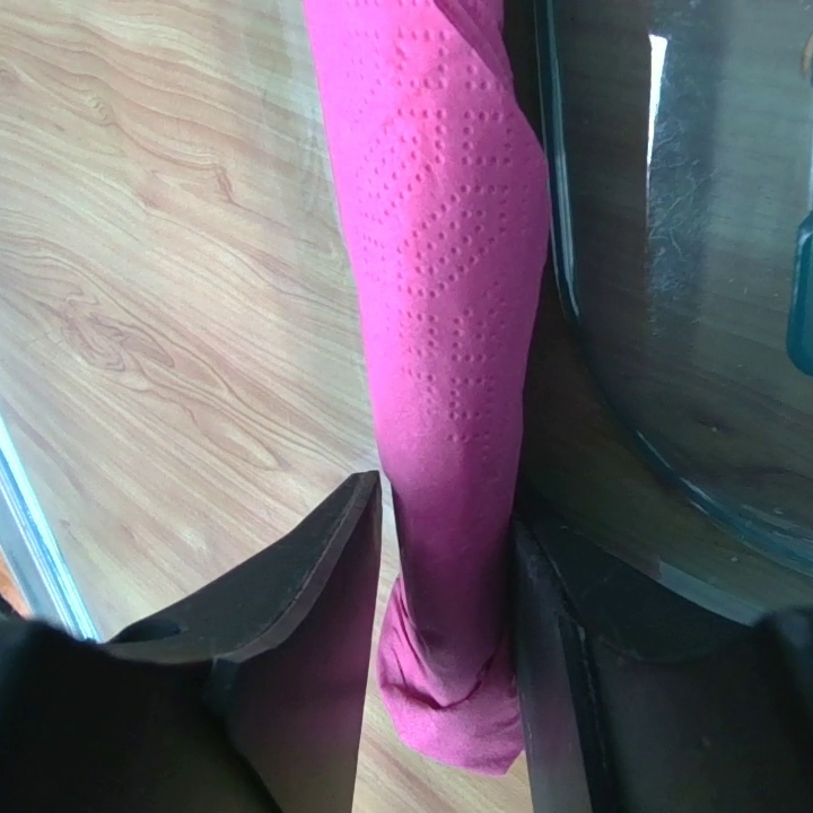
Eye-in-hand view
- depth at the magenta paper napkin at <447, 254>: 9.2 cm
